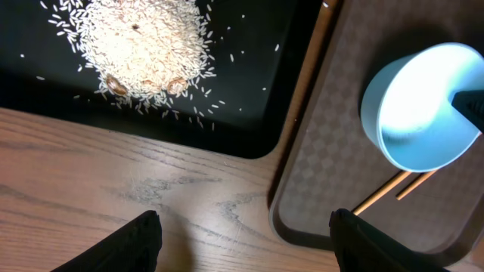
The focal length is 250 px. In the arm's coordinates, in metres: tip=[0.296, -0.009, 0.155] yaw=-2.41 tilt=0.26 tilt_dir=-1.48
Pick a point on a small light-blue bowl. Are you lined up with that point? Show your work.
Small light-blue bowl: pixel (422, 134)
Going straight down, the gripper lands at: (218, 130)
Error right in the image ~ 0.227 m
Error up in the image ~ -0.006 m
Image right, in the arm's axes = (cos(yaw), sin(yaw)) = (cos(-2.41), sin(-2.41)) = (-0.744, -0.668)
Image up, in the arm's axes = (-sin(yaw), cos(yaw)) = (0.668, -0.744)
Move = error right * image right + error up * image up = 0.227 * (-0.744, -0.668) + (-0.006) * (0.668, -0.744) = (-0.173, -0.147) m
Target = tip + move = (0.296, -0.009) + (-0.173, -0.147) = (0.123, -0.156) m
Distance to move = sqrt((-0.173)**2 + (-0.147)**2) = 0.227 m
Lined up (within 0.02 m)? 0.227 >= 0.02, so no
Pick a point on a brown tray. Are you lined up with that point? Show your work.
Brown tray: pixel (338, 169)
Going straight down, the gripper lands at: (218, 130)
Error right in the image ~ 0.137 m
Error up in the image ~ -0.049 m
Image right, in the arm's axes = (cos(yaw), sin(yaw)) = (cos(-2.41), sin(-2.41)) = (-0.744, -0.668)
Image up, in the arm's axes = (-sin(yaw), cos(yaw)) = (0.668, -0.744)
Move = error right * image right + error up * image up = 0.137 * (-0.744, -0.668) + (-0.049) * (0.668, -0.744) = (-0.135, -0.055) m
Target = tip + move = (0.296, -0.009) + (-0.135, -0.055) = (0.161, -0.064) m
Distance to move = sqrt((-0.135)**2 + (-0.055)**2) = 0.146 m
Lined up (within 0.02 m)? 0.146 >= 0.02, so no
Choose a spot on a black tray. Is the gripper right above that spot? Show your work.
Black tray: pixel (277, 22)
Going straight down, the gripper lands at: (218, 130)
Error right in the image ~ 0.057 m
Error up in the image ~ 0.105 m
Image right, in the arm's axes = (cos(yaw), sin(yaw)) = (cos(-2.41), sin(-2.41)) = (-0.744, -0.668)
Image up, in the arm's axes = (-sin(yaw), cos(yaw)) = (0.668, -0.744)
Move = error right * image right + error up * image up = 0.057 * (-0.744, -0.668) + 0.105 * (0.668, -0.744) = (0.028, -0.116) m
Target = tip + move = (0.296, -0.009) + (0.028, -0.116) = (0.324, -0.125) m
Distance to move = sqrt(0.028**2 + (-0.116)**2) = 0.119 m
Lined up (within 0.02 m)? 0.119 >= 0.02, so no
